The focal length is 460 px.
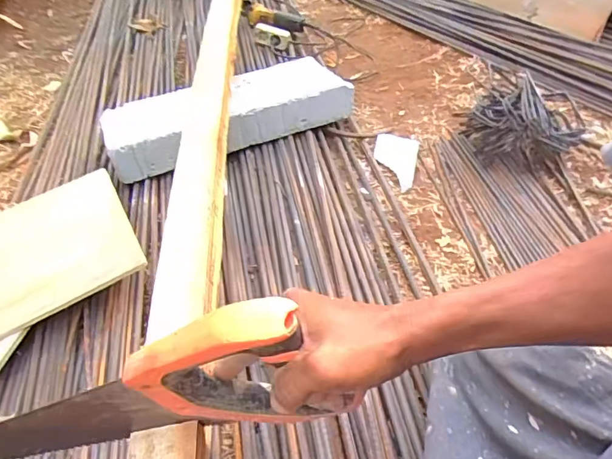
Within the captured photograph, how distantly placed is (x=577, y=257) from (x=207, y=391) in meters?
0.26

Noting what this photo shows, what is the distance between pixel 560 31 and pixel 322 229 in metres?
0.95

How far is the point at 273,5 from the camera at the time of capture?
5.568 ft

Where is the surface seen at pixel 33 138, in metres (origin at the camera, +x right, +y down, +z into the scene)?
(-0.685, -0.230, 1.168)

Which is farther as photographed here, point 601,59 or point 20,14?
point 20,14

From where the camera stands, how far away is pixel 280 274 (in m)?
0.85

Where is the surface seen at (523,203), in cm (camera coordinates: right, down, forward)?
(44.5, -5.4, 95.2)

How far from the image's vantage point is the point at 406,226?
931 millimetres

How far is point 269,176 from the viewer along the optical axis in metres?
1.02

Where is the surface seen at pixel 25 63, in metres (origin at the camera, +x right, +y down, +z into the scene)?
(-0.900, -0.532, 1.488)

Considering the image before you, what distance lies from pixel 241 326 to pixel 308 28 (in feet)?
4.86

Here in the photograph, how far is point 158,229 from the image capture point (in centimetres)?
98.1

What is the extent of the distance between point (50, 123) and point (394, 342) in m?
1.27

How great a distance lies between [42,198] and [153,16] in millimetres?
985

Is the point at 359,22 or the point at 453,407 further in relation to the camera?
the point at 359,22

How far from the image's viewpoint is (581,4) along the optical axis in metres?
1.27

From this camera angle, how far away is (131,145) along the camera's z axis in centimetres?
95.4

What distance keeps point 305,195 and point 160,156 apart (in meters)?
0.32

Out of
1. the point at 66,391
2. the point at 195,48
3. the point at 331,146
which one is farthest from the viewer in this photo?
the point at 195,48

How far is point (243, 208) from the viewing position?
0.95 metres

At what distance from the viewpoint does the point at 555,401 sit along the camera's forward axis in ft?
1.53

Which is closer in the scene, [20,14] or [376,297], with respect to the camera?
[376,297]

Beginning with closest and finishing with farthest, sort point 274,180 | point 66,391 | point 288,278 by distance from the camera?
point 66,391 < point 288,278 < point 274,180
